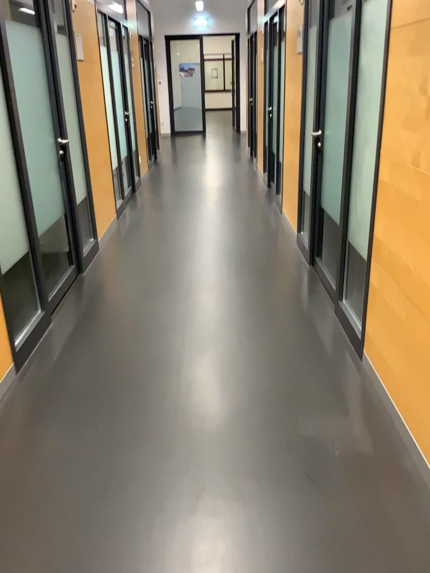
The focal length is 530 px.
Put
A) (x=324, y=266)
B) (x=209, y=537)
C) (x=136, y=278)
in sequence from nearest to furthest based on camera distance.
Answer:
(x=209, y=537) → (x=324, y=266) → (x=136, y=278)

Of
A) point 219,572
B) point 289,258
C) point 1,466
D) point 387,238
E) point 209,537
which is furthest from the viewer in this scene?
point 289,258

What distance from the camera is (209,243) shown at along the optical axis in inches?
190

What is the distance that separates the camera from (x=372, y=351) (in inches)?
103

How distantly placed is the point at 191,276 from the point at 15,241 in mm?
1624

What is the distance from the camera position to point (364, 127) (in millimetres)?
2619

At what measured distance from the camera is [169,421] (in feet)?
7.74

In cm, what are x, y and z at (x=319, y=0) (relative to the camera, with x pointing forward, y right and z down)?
(336, 66, -181)

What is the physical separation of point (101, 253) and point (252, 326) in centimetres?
193

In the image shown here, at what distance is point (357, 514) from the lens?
72.4 inches

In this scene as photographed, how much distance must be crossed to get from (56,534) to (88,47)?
13.2ft

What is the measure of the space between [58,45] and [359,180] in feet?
8.78

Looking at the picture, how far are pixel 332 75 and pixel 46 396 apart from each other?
238cm

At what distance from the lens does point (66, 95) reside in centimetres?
413

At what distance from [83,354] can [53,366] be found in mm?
190

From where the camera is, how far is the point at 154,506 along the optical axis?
6.21ft

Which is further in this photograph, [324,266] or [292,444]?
[324,266]

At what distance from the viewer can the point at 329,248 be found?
343 cm

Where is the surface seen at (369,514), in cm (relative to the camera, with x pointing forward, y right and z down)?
(184, 53, 79)

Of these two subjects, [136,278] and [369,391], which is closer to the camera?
[369,391]

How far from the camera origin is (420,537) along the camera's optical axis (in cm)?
173

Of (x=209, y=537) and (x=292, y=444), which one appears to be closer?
(x=209, y=537)

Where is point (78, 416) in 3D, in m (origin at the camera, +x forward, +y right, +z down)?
(2.42, -0.62, 0.59)
